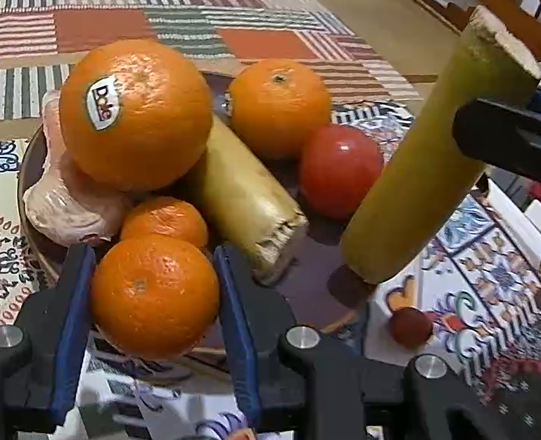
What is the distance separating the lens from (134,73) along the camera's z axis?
15.3 cm

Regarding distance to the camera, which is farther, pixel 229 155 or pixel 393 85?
pixel 393 85

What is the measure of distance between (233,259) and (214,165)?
92 millimetres

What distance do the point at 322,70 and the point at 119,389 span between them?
0.72m

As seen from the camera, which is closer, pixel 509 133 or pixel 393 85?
pixel 509 133

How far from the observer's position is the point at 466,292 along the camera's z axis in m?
0.25

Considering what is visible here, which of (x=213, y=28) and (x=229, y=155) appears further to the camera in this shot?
(x=213, y=28)

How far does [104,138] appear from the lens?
0.15m

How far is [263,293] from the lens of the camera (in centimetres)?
10.1

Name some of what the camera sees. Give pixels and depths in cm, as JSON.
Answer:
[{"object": "mandarin", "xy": [155, 296], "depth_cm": 9.8}, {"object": "plate", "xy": [304, 290], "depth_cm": 20.1}]

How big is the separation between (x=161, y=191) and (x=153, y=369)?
3.23 inches

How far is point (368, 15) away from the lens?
1082 millimetres

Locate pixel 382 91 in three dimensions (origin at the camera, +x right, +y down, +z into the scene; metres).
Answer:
(0.224, -0.235, 0.792)

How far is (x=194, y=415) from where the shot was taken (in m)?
0.16

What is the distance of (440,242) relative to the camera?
0.27m

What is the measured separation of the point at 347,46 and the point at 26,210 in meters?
0.86

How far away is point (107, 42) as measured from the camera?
64.1 cm

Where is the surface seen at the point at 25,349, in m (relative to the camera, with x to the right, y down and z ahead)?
(-0.044, 0.027, 0.070)
